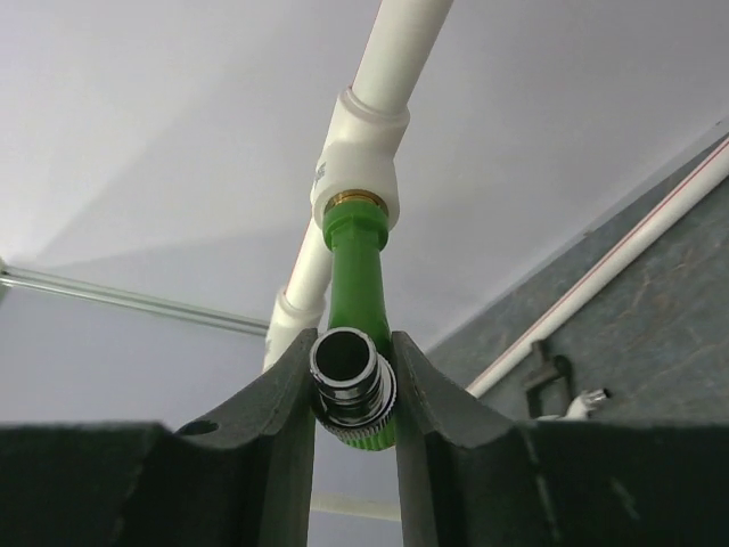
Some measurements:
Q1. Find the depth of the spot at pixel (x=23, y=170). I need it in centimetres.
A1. approx. 66.6 cm

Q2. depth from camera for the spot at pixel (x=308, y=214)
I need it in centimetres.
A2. approx. 68.9 cm

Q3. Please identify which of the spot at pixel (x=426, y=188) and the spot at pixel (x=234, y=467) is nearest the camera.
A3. the spot at pixel (x=234, y=467)

